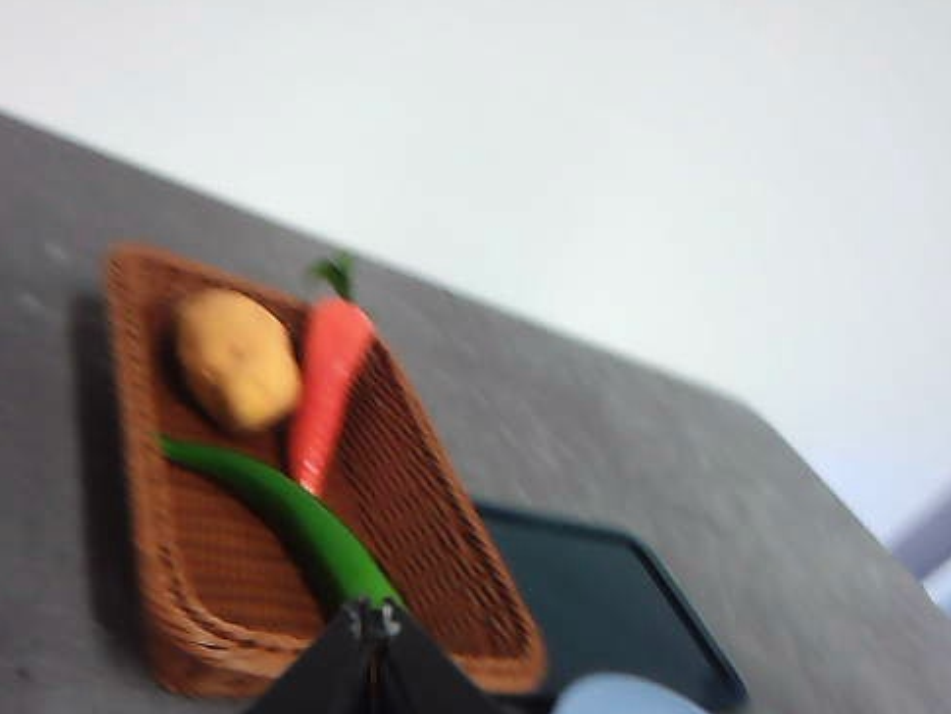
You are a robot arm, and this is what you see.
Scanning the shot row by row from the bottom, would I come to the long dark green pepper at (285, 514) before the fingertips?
no
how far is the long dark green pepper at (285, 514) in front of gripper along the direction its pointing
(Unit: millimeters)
290 mm
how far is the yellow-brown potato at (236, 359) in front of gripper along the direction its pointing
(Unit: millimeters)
345 mm
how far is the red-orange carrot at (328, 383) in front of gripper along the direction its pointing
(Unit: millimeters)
383 mm
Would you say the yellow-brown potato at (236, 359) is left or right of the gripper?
left
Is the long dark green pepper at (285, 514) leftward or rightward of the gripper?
left
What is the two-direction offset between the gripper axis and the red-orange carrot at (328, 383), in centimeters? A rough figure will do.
3 cm to the left, then 7 cm down
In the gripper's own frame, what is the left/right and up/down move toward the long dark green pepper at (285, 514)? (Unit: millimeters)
44 mm to the left, then 115 mm down
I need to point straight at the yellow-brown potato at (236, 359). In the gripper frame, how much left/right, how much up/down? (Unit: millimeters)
73 mm to the left, then 50 mm down
